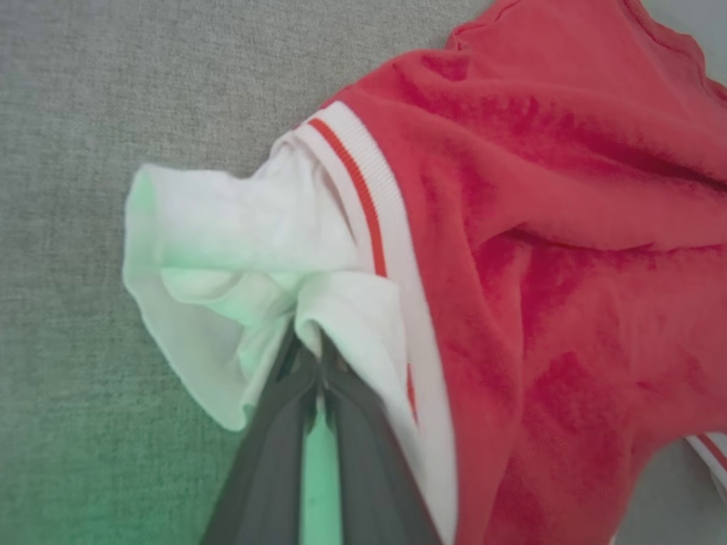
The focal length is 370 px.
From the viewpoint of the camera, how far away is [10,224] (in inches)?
3.11

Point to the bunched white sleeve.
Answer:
(235, 249)

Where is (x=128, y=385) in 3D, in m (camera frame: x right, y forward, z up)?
(-0.056, 0.082, -0.027)

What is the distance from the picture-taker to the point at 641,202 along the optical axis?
6.49 inches

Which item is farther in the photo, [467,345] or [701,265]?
[701,265]

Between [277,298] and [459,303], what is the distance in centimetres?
5.7

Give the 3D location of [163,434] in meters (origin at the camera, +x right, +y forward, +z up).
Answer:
(-0.049, 0.083, -0.039)

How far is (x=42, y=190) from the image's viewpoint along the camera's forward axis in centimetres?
8.3

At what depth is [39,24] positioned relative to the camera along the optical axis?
0.305 ft

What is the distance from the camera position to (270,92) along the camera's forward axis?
0.116 m

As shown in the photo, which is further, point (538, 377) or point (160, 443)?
point (538, 377)

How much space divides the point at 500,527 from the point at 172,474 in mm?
100

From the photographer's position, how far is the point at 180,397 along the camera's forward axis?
0.086 meters

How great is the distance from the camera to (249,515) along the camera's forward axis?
0.051 metres

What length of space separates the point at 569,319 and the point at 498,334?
4.3cm

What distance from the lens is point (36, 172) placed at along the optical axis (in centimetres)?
8.4
